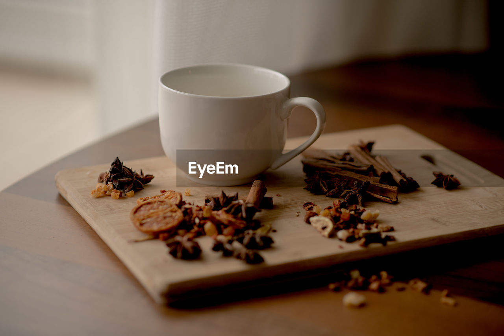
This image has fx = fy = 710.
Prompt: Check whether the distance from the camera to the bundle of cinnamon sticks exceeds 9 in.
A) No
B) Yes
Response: B

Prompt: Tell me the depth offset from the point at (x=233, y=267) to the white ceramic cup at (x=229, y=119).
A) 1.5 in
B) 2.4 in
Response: B

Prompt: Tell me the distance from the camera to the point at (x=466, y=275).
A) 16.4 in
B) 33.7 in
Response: A

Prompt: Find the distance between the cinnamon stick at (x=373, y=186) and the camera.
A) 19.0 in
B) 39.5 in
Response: A

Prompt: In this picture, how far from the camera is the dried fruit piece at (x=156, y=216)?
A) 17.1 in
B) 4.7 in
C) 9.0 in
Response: A

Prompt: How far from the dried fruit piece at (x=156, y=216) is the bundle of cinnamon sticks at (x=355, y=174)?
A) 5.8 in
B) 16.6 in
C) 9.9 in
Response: A

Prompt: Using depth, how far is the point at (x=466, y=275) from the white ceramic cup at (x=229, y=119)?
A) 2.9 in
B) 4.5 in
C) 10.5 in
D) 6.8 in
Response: D

